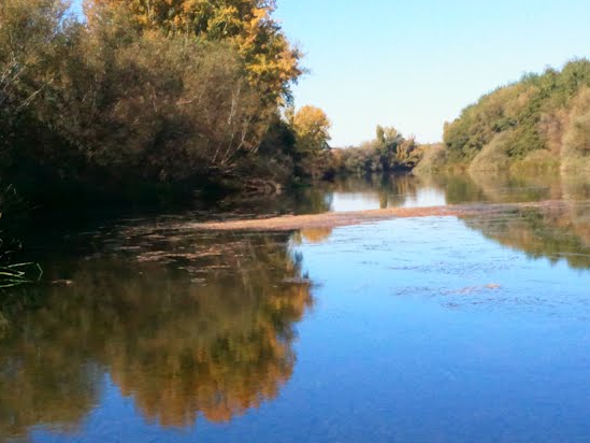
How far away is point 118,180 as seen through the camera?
107ft

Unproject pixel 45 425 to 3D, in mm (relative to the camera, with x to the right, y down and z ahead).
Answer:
(-1645, 1350, 6065)

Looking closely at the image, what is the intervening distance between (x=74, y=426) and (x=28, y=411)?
2.10ft

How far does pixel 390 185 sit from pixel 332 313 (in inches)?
1924

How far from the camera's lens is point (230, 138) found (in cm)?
3913

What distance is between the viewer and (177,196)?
3677 cm

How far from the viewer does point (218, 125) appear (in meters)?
37.8

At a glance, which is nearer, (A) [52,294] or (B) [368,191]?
(A) [52,294]

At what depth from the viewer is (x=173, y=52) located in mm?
36935

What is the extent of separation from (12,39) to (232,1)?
23478mm

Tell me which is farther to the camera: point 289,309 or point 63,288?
point 63,288

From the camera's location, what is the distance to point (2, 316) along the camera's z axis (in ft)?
35.1

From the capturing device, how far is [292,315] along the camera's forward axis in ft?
31.6

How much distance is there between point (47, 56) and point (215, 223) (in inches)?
296

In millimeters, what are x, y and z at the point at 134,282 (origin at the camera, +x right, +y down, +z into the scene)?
(-2279, 878, 13168)

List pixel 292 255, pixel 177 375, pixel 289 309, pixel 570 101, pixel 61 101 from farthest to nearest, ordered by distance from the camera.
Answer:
1. pixel 570 101
2. pixel 61 101
3. pixel 292 255
4. pixel 289 309
5. pixel 177 375

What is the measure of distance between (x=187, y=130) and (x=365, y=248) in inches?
814

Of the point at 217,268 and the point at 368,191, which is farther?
the point at 368,191

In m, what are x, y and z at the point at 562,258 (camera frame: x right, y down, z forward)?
(3.81, 0.52, 12.72)

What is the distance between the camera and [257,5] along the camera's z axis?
50346 millimetres

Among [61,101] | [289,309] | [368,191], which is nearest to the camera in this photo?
[289,309]

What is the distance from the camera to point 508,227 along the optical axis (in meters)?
18.5

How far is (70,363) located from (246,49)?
40981mm
